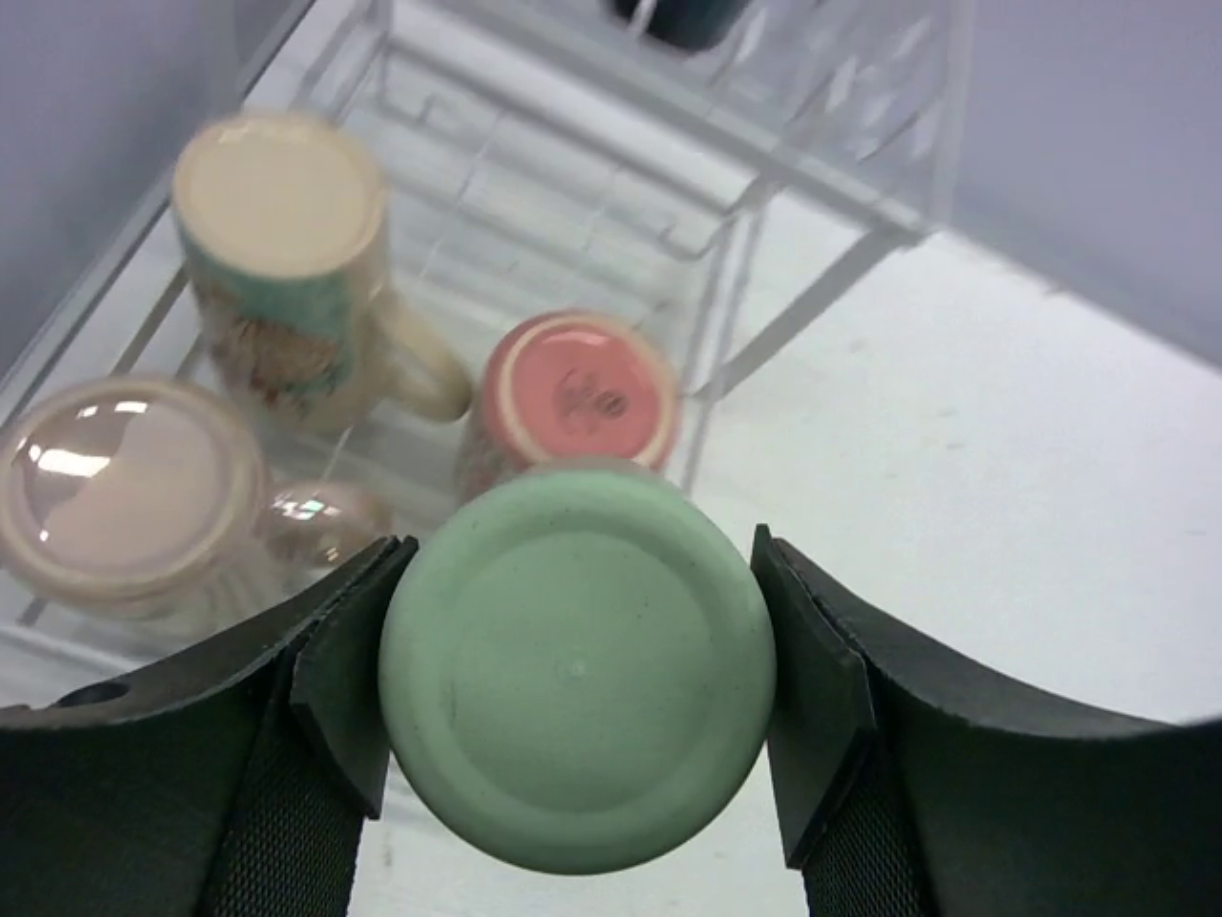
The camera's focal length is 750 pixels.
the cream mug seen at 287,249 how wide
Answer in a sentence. The estimated width of the cream mug seen at 287,249 is 0.086 m.
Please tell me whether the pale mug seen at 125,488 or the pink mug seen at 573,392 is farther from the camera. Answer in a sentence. Of the pair the pale mug seen at 125,488 and the pink mug seen at 573,392, the one farther out is the pink mug.
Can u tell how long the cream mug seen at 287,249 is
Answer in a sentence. End to end, the cream mug seen at 287,249 spans about 0.142 m.
